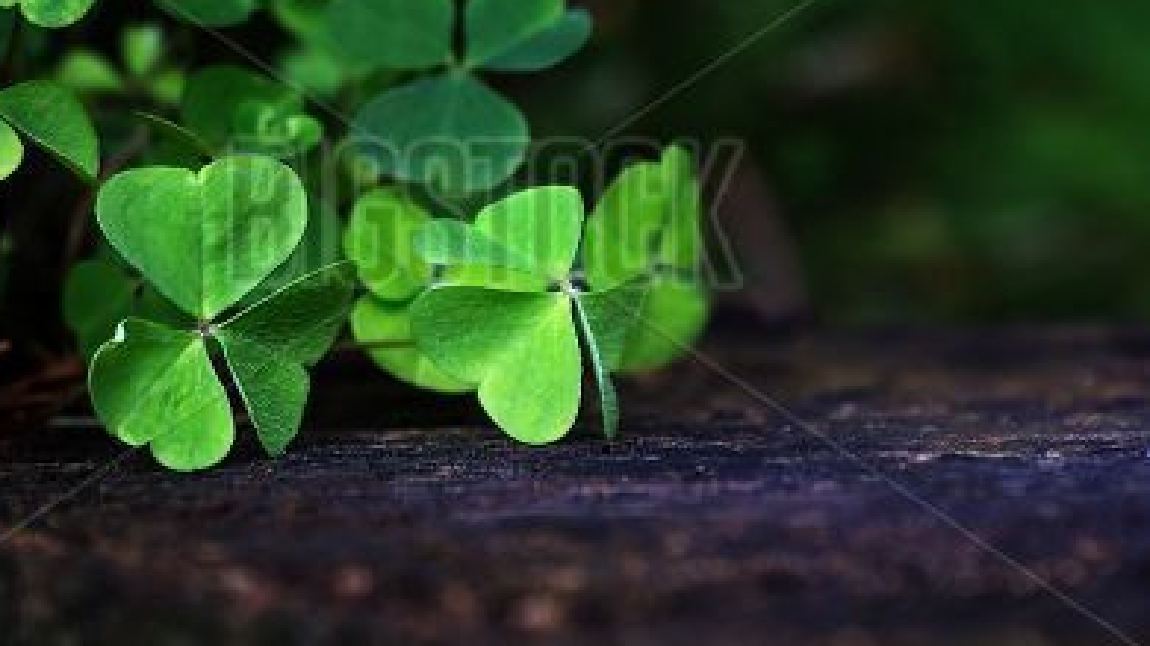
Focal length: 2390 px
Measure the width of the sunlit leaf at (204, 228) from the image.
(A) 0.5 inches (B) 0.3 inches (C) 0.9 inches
C

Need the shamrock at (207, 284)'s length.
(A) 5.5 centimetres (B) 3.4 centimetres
B

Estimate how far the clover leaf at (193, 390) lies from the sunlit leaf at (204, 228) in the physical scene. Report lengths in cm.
1.9 centimetres

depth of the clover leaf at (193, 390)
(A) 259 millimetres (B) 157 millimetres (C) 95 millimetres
A

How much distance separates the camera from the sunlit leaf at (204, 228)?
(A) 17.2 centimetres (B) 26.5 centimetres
B

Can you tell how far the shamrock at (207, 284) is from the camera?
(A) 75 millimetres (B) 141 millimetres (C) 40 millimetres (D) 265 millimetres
D

